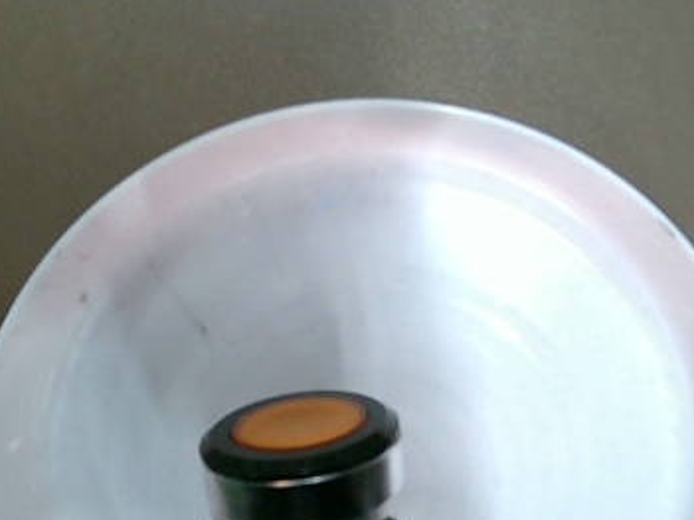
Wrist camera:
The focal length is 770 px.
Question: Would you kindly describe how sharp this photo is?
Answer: Somewhat soft and blurry

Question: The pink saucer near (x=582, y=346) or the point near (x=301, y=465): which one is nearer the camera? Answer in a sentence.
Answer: Between the point near (x=301, y=465) and the pink saucer near (x=582, y=346), the nearer to the camera turns out to be the point near (x=301, y=465).

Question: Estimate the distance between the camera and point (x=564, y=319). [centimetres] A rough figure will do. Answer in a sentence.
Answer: From the viewpoint of this photo, point (x=564, y=319) is 17 centimetres away.

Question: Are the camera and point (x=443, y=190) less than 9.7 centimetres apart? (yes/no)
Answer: No

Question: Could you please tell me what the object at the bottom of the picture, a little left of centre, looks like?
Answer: A black cylinder with an orange top

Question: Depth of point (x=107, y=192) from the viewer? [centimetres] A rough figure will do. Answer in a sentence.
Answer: Point (x=107, y=192) sits 18 centimetres from the camera.

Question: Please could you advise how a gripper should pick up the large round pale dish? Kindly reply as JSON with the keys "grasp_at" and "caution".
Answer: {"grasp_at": "the rim", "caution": "keep it level so that nothing resting on it slides or tips over"}

